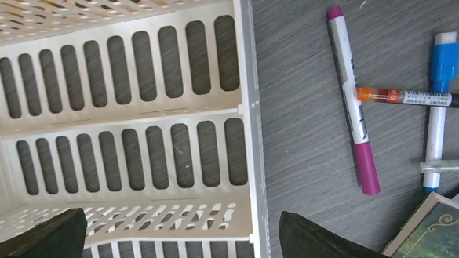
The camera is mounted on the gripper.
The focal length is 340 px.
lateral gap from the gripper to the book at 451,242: 194 millimeters to the right.
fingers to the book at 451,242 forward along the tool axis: 35 millimeters.
